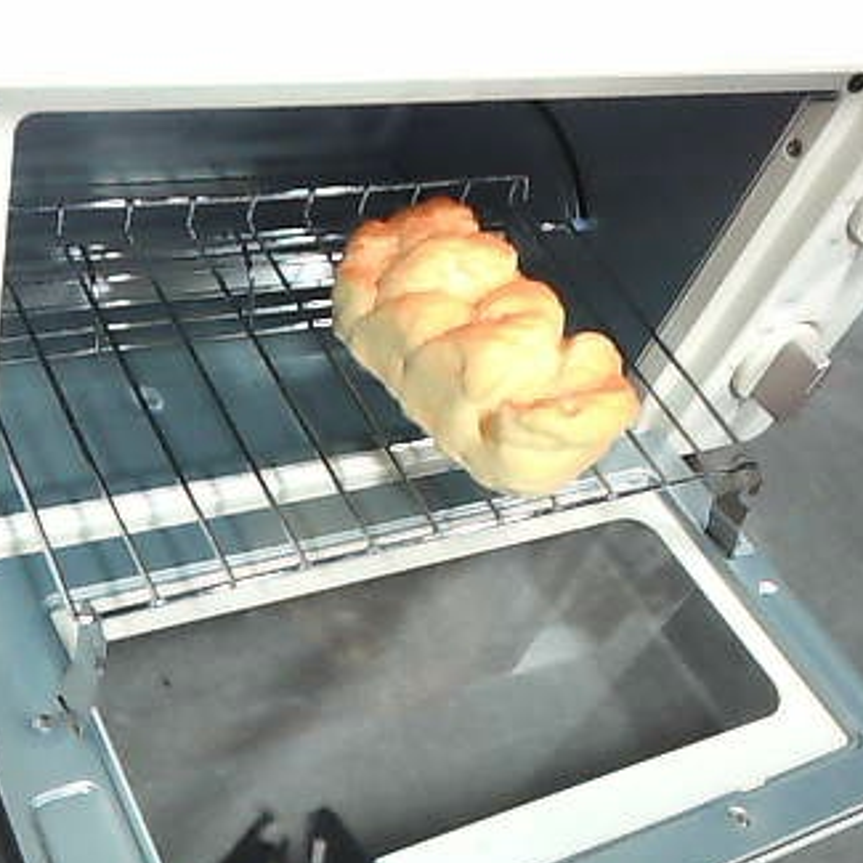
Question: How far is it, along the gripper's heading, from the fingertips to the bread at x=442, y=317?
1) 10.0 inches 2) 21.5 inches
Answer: 1)

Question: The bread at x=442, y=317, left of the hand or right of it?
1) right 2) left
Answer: 1)

